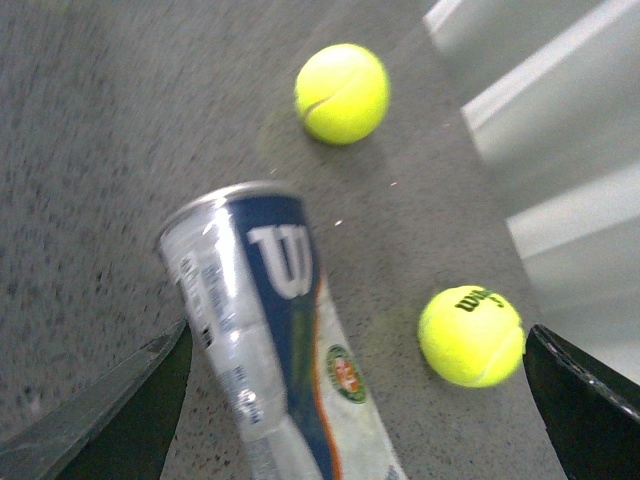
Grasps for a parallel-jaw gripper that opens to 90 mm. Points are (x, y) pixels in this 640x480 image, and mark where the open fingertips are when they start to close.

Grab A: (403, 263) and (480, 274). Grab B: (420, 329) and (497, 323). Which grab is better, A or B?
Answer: B

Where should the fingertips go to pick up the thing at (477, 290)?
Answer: [[453, 280], [480, 397]]

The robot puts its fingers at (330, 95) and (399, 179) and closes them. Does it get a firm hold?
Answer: No

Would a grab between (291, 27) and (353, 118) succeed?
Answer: No

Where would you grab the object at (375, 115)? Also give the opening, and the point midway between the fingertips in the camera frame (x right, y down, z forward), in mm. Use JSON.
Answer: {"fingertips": [[307, 54], [375, 137]], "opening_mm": 78, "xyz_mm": [16, -109, 291]}

